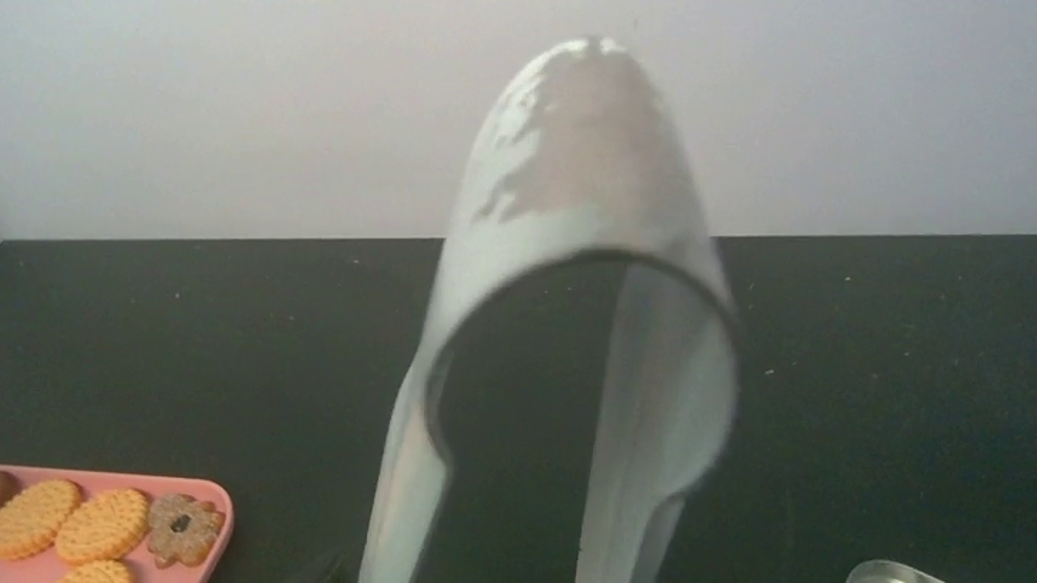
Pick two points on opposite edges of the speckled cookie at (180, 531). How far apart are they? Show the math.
Real span ≈ 3.9 cm
Edge pixels: (151, 531), (219, 531)
Span in the image = 219 - 151 = 68 px
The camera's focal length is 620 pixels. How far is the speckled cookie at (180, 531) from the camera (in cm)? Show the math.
Distance from the camera = focal length · real span / span in the image = 620 · 3.9 / 68 = 35.6 cm
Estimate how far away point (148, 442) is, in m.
0.412
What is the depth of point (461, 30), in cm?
52.4
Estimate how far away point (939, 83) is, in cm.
47.4
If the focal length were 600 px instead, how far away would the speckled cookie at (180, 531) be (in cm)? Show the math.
Distance from the camera = focal length · real span / span in the image = 600 · 3.9 / 68 = 34.4 cm
